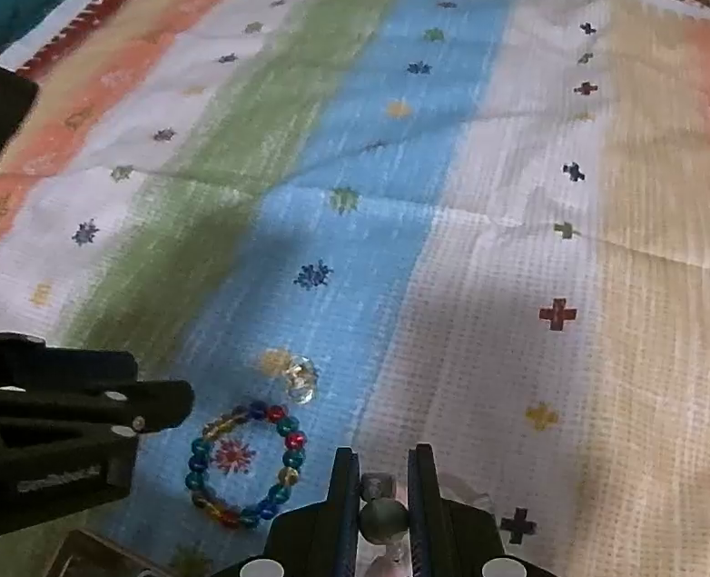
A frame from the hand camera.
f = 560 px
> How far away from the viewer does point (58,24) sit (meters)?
0.664m.
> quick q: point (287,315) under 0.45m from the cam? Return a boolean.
True
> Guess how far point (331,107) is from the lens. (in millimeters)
429mm.
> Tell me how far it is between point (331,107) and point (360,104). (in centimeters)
2.3cm.
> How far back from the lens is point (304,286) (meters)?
0.325m.
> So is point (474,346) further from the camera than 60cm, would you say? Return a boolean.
False
